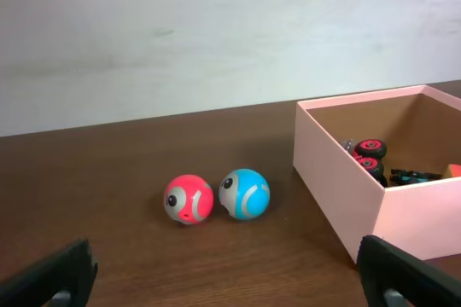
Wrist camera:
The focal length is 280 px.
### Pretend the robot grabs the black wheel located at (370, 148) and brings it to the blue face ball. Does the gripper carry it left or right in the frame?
Left.

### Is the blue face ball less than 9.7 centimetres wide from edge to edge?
Yes.

